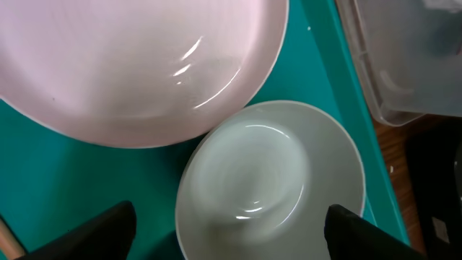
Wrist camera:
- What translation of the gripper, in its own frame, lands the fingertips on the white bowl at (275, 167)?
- 34 millimeters right; 32 millimeters down; 78 millimeters forward
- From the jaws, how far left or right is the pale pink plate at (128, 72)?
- 66 millimeters left
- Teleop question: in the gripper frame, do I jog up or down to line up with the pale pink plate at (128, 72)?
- Up
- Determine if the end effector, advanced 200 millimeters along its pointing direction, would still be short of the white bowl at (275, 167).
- Nope
